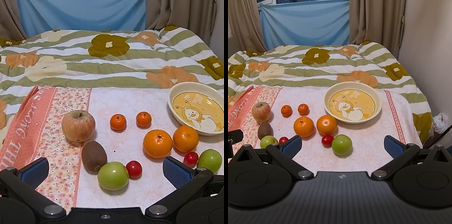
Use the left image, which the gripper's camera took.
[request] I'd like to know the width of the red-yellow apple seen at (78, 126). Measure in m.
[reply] 0.071 m
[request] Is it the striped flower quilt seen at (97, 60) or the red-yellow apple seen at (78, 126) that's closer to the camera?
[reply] the red-yellow apple
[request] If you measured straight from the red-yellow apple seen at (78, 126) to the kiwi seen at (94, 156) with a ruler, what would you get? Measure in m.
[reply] 0.068 m
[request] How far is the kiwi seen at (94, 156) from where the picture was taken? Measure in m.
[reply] 0.329 m
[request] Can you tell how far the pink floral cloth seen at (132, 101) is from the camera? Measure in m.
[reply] 0.479 m
